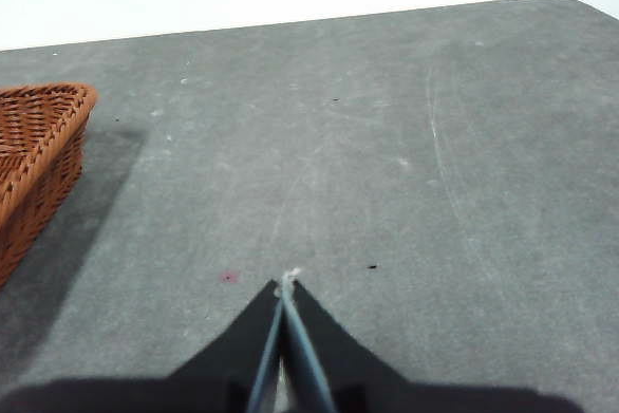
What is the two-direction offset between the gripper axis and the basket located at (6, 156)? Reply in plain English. To line the gripper up with the basket located at (6, 156) in its own frame, it should move 0.247 m to the left and 0.046 m down.
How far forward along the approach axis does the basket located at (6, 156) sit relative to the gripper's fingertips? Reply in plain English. Along where the gripper points, the separation between its tips and the basket located at (6, 156) is 0.289 m.
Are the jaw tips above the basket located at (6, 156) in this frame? No.
